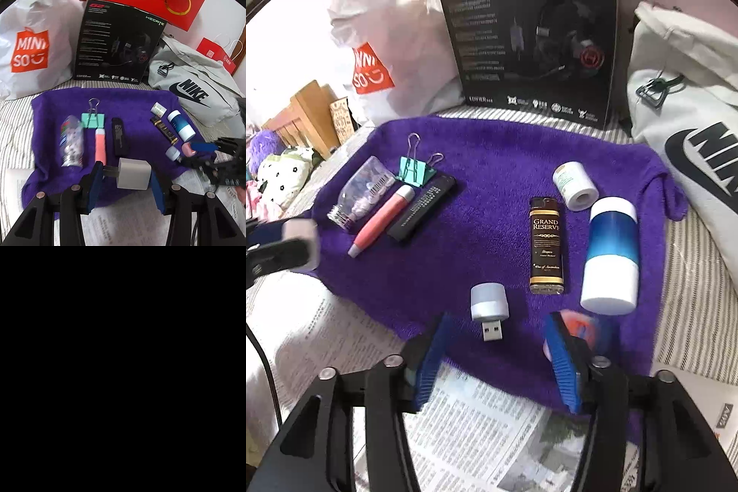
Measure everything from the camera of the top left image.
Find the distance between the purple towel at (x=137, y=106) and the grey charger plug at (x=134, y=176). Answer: Looks like 21.9 cm.
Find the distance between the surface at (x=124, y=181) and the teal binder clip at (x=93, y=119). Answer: Looks like 14.4 cm.
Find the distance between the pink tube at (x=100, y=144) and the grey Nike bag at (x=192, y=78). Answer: Looks like 32.6 cm.
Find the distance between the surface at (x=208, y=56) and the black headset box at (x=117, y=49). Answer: Looks like 36.0 cm.
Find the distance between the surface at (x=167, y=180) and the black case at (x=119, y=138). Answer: Looks like 13.6 cm.
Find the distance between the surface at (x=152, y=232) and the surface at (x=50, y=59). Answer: Looks like 35.9 cm.
